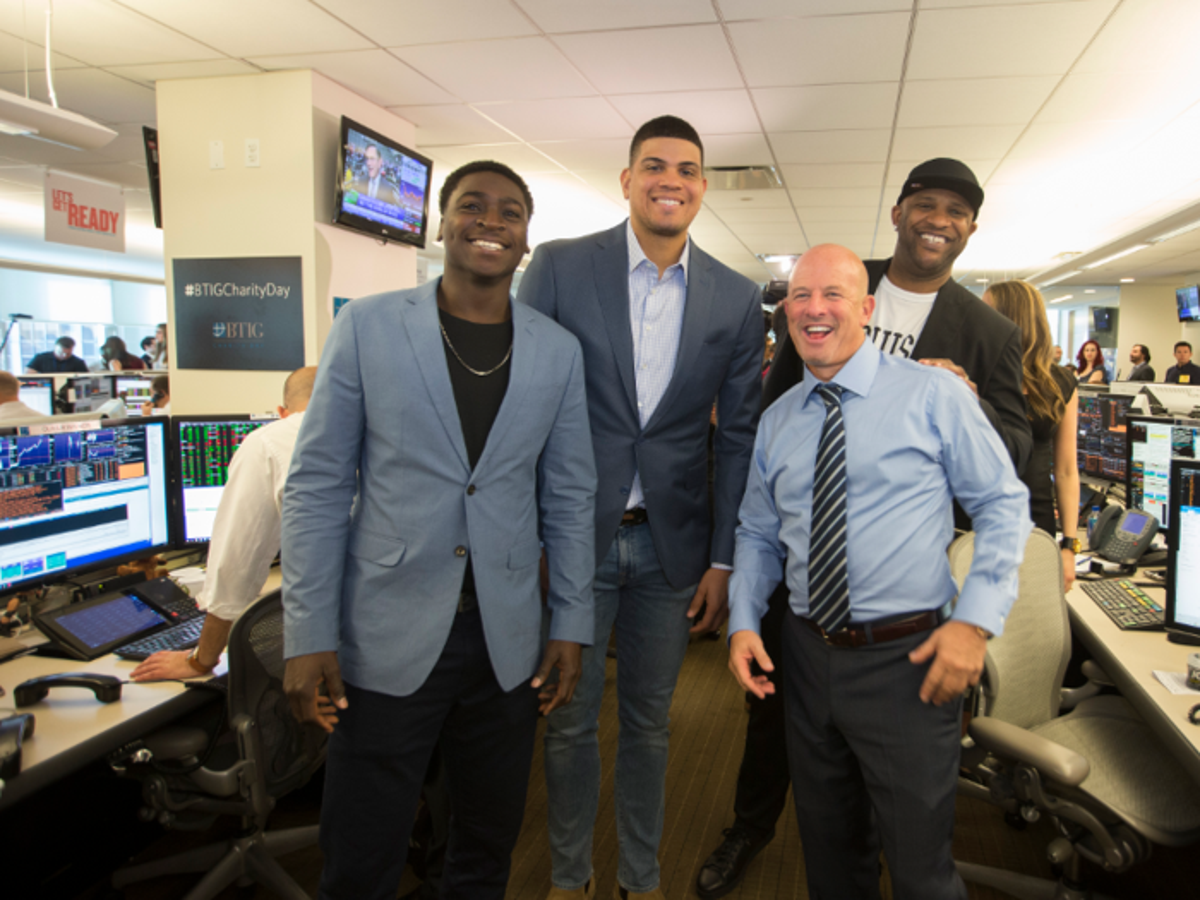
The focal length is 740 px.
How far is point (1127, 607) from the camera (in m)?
2.297
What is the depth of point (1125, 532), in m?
2.809
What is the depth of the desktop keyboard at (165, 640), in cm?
188.8
